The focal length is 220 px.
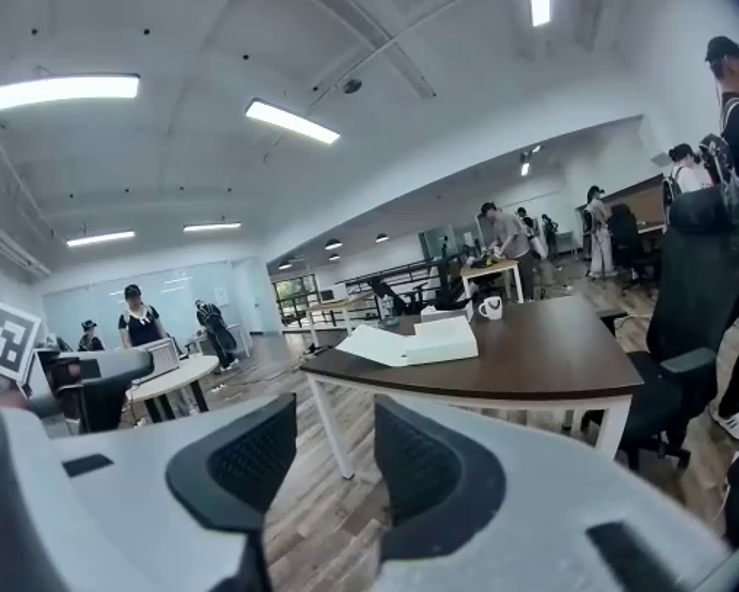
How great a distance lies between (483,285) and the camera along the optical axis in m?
4.32

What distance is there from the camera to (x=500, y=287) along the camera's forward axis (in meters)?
4.20

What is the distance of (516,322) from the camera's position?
871 millimetres

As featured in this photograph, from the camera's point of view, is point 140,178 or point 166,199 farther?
point 166,199

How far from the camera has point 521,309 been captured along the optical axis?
999mm

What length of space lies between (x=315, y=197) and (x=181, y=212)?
3.15 m

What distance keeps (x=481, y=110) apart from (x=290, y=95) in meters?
2.58

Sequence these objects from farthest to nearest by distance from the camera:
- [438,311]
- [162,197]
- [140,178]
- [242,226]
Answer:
[242,226], [162,197], [140,178], [438,311]

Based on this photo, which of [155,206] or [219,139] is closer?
[219,139]

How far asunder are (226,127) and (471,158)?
11.560ft

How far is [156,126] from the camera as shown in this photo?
1596 millimetres

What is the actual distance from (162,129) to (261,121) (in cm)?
145.3

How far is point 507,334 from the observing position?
2.607ft

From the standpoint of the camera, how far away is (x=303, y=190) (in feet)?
14.17

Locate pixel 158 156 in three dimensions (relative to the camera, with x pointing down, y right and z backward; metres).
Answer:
(-2.190, -3.194, -2.081)

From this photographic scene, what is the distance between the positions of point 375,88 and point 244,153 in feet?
8.03

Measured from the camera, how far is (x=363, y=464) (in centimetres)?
117.0

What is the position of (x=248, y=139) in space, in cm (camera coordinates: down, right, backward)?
(-256.6, -188.0, -273.5)

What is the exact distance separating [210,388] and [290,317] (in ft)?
9.81

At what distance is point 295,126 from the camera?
6.095ft

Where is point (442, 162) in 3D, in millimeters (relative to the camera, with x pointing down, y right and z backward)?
(-1876, 1090, -2828)

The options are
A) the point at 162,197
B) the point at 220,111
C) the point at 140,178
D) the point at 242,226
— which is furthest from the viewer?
the point at 242,226

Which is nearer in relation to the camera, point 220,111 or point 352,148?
point 220,111
